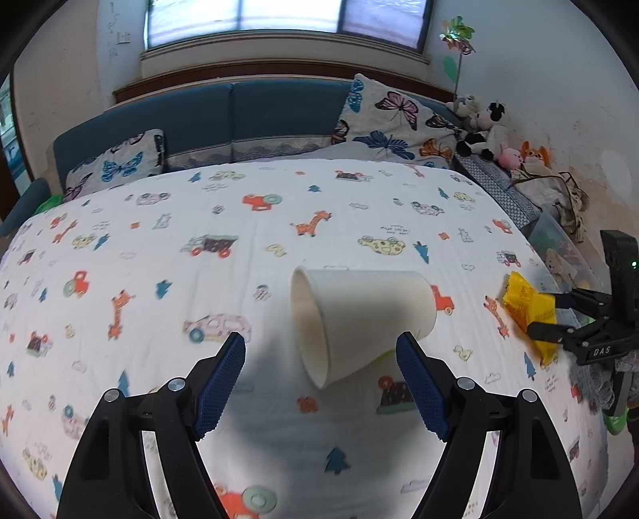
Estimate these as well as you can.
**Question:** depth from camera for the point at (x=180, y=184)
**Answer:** 28.5 centimeters.

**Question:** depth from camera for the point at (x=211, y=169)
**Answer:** 31.3 centimeters.

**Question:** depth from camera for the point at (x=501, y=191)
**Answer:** 81.5 centimeters.

